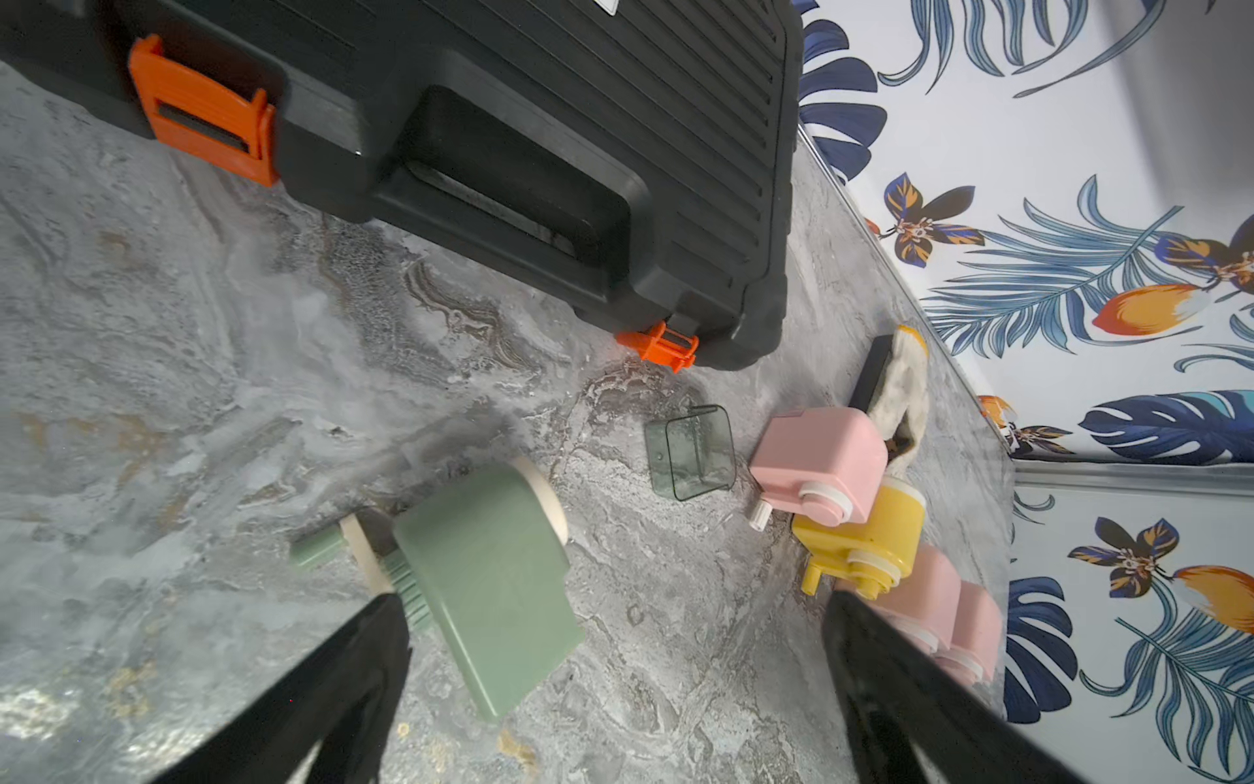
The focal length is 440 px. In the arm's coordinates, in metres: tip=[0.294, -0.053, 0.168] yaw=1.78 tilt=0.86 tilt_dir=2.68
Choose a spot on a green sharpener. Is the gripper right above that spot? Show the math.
Green sharpener: at (489, 584)
Going straight down, the gripper lands at: (468, 541)
Error right in the image ≈ 0.009 m
Error up in the image ≈ -0.017 m
Image right, in the arm's axes = (cos(yaw), sin(yaw)) = (cos(1.78), sin(1.78)) = (-0.208, 0.978)
Image up, in the arm's axes = (-sin(yaw), cos(yaw)) = (-0.978, -0.208)
Move = error right × image right + error up × image up = 0.009 × (-0.208, 0.978) + (-0.017) × (-0.978, -0.208) = (0.015, 0.012) m
New position = tip + move = (0.294, -0.053) + (0.015, 0.012) = (0.309, -0.041) m
Length of the move = √(0.015² + 0.012²) = 0.019 m
Lined up (within 0.02 m)? 0.019 < 0.02, so yes
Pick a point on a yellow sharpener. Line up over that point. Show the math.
Yellow sharpener: at (882, 536)
Going straight down, the gripper lands at: (468, 541)
Error right in the image ≈ 0.294 m
Error up in the image ≈ -0.027 m
Image right, in the arm's axes = (cos(yaw), sin(yaw)) = (cos(1.78), sin(1.78)) = (-0.208, 0.978)
Image up, in the arm's axes = (-sin(yaw), cos(yaw)) = (-0.978, -0.208)
Move = error right × image right + error up × image up = 0.294 × (-0.208, 0.978) + (-0.027) × (-0.978, -0.208) = (-0.035, 0.293) m
New position = tip + move = (0.294, -0.053) + (-0.035, 0.293) = (0.259, 0.240) m
Length of the move = √((-0.035)² + 0.293²) = 0.295 m
Lined up before the move (within 0.02 m)? 0.295 ≥ 0.02, so no
